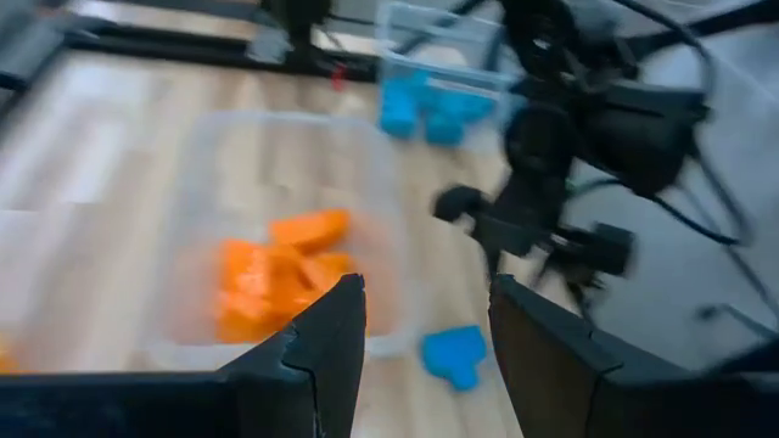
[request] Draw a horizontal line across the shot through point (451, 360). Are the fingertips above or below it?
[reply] The fingertips appear above point (451, 360) in the shot.
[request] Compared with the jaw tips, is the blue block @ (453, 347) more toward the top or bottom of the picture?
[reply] The blue block @ (453, 347) is closer to the bottom edge than the jaw tips.
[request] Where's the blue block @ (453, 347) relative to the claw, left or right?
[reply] My answer: right.
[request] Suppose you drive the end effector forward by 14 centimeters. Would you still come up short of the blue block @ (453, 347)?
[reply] Yes.
